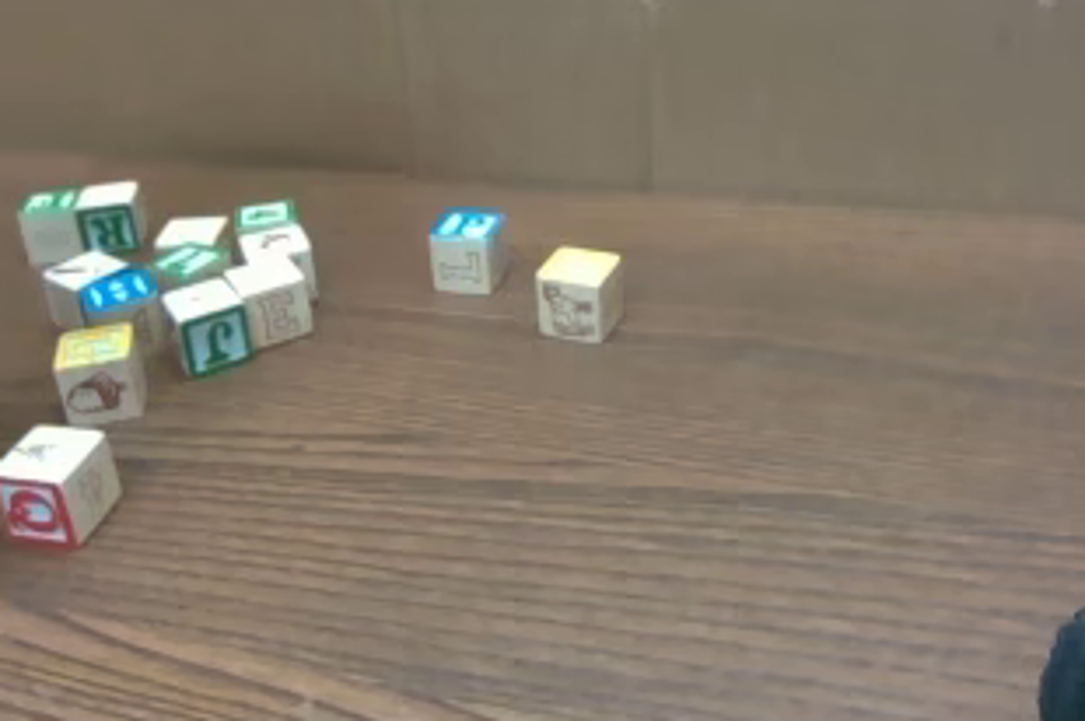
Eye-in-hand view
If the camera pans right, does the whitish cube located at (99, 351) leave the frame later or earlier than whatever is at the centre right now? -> Earlier
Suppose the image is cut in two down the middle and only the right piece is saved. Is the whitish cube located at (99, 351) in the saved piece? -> No
